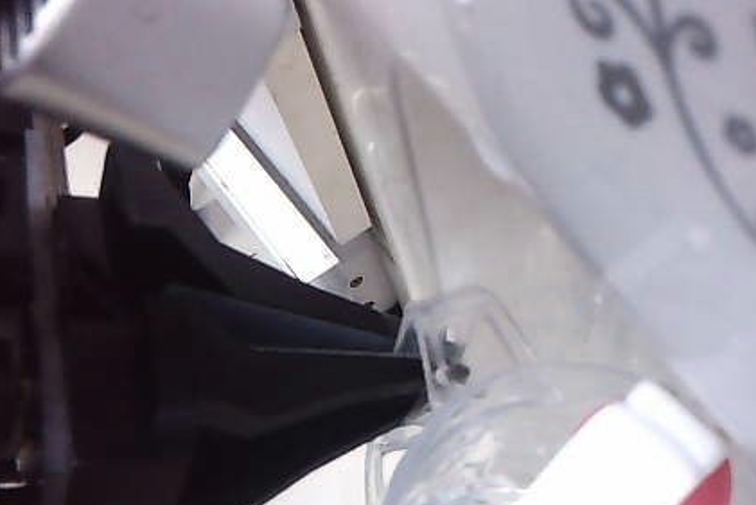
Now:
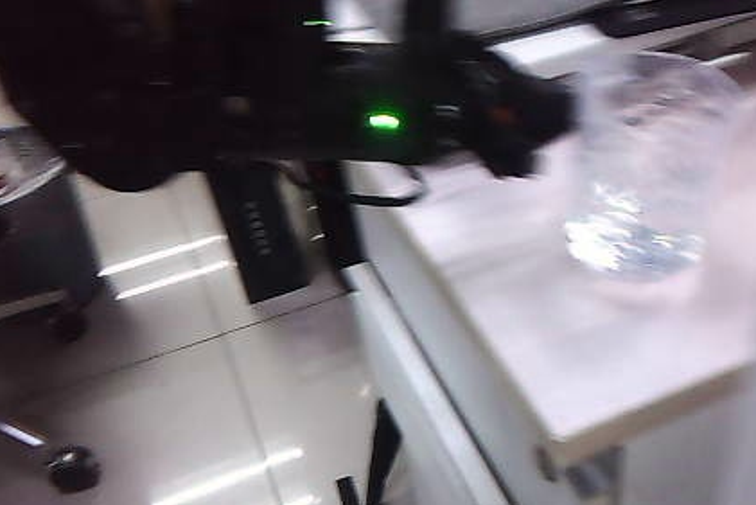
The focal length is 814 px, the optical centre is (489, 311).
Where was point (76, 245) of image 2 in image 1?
out of view
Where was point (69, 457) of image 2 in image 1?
out of view
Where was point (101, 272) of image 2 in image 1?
out of view
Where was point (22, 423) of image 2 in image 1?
out of view
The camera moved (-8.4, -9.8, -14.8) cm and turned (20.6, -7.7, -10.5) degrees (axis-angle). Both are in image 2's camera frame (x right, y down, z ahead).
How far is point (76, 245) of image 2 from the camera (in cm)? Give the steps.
Match in image 1: out of view, so can't triangulate
Estimated depth ≈ 160.4 cm
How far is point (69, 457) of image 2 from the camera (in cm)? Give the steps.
Match in image 1: out of view, so can't triangulate
Estimated depth ≈ 131.4 cm
